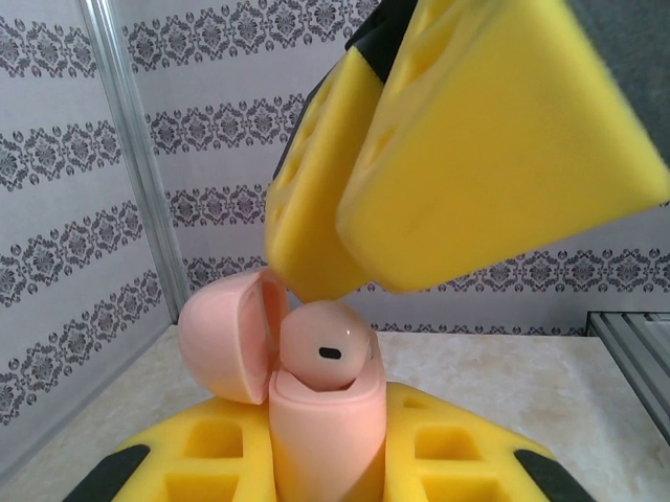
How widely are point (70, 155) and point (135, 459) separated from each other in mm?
669

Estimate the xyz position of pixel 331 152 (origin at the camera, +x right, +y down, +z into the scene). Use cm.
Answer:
(0.1, -2.2, 9.0)

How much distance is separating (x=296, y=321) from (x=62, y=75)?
2.296 feet

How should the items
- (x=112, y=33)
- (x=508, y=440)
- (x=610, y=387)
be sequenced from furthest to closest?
(x=112, y=33) → (x=610, y=387) → (x=508, y=440)

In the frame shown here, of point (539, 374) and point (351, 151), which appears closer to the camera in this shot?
point (351, 151)

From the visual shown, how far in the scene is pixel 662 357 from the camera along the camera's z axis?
0.527 metres

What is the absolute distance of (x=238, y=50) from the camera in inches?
24.33

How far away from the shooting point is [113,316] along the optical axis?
67.7cm

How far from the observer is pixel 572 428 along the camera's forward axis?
442 millimetres

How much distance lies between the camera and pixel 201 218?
0.748 meters

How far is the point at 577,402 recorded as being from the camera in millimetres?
474

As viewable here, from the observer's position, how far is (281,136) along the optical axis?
2.146 ft

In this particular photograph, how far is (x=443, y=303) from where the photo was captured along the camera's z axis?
2.286ft

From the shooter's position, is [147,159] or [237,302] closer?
[237,302]

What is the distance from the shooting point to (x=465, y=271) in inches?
2.17

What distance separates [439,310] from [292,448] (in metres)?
0.671

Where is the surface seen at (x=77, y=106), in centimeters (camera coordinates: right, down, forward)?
(-37.7, -22.4, 61.5)

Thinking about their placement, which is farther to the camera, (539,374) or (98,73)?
(98,73)

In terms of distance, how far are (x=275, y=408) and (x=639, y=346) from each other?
2.160ft

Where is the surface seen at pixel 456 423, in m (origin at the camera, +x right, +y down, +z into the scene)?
(0.022, 0.029, 0.069)

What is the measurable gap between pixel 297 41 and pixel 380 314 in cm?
45.9

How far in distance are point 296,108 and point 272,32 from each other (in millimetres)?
110

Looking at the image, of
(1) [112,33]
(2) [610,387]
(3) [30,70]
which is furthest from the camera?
(1) [112,33]
